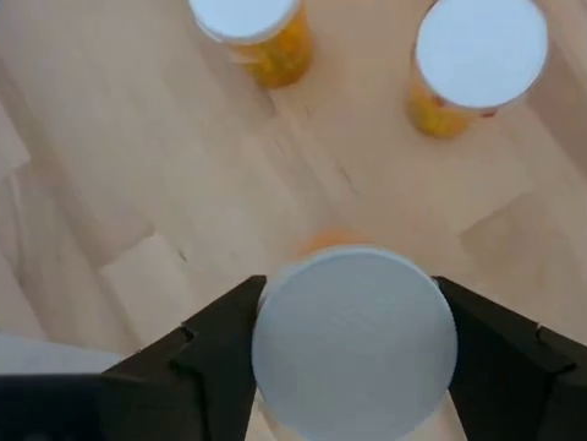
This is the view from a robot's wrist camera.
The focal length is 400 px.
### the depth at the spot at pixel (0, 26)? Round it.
25 cm

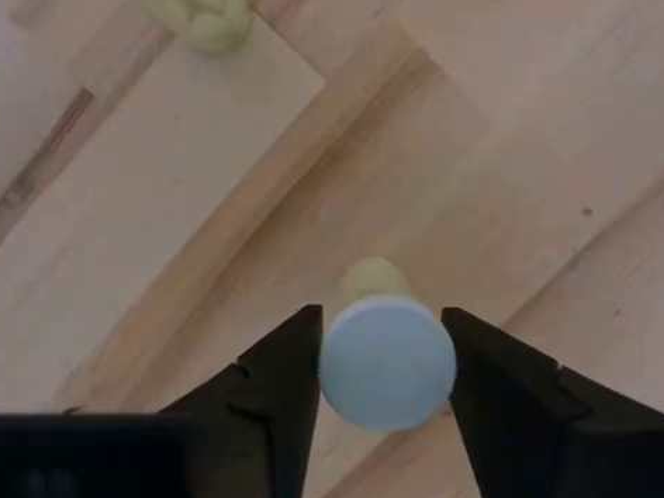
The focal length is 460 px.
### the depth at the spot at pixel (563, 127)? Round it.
13 cm

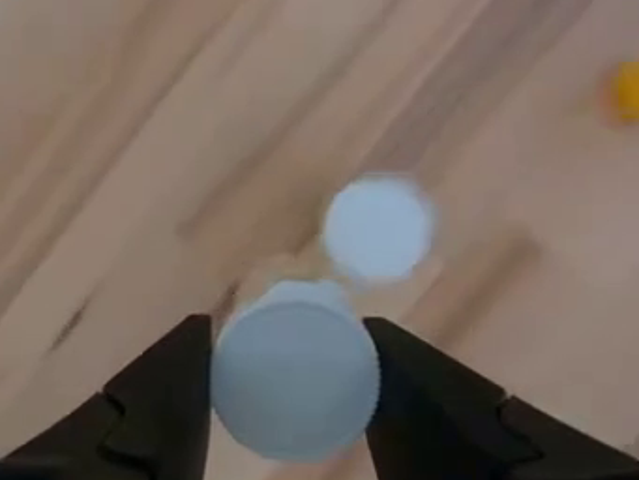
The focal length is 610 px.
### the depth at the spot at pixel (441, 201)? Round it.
21 cm

